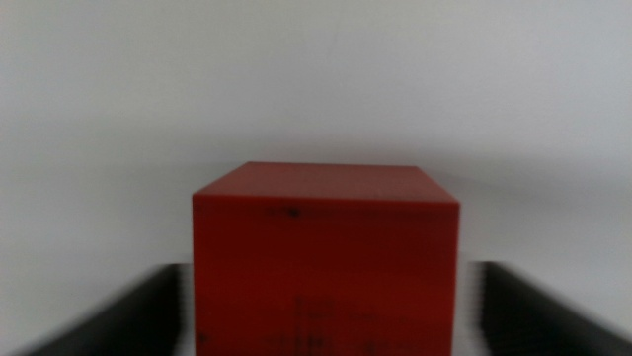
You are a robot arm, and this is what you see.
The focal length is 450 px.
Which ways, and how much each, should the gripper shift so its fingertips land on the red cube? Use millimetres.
4 mm to the left, 31 mm up and 23 mm back

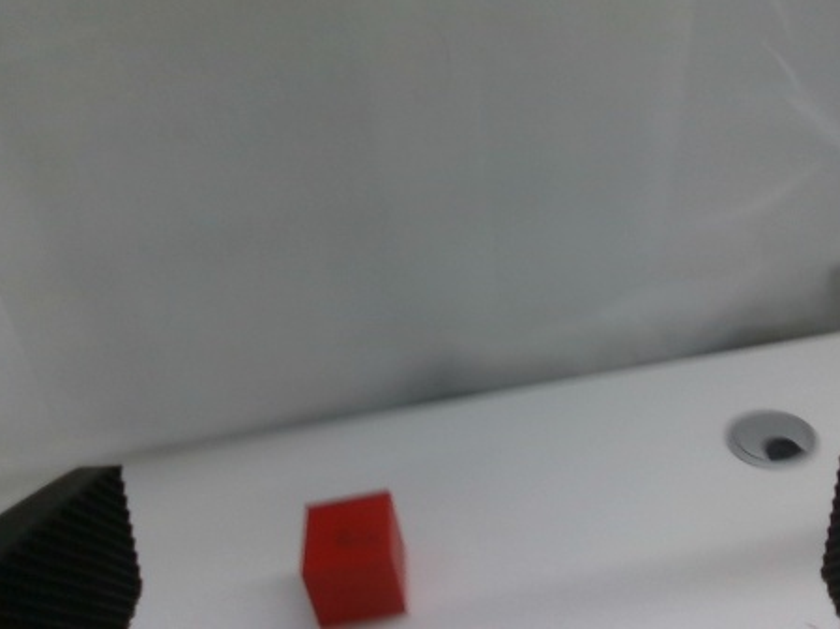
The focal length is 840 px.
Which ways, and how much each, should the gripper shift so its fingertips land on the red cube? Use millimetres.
60 mm to the left, 215 mm down and 276 mm forward

